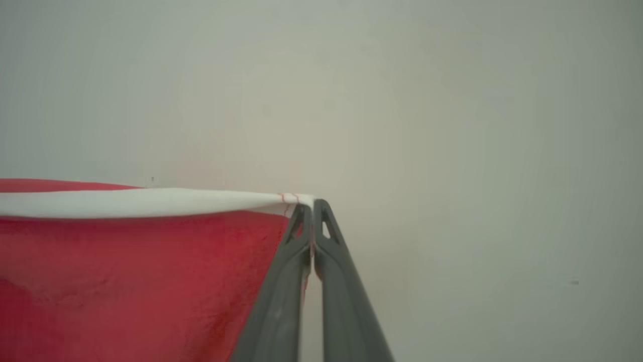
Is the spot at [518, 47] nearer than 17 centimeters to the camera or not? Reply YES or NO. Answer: NO
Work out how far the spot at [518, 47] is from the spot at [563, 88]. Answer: 6.0 centimeters
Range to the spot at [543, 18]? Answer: 22.1 centimeters
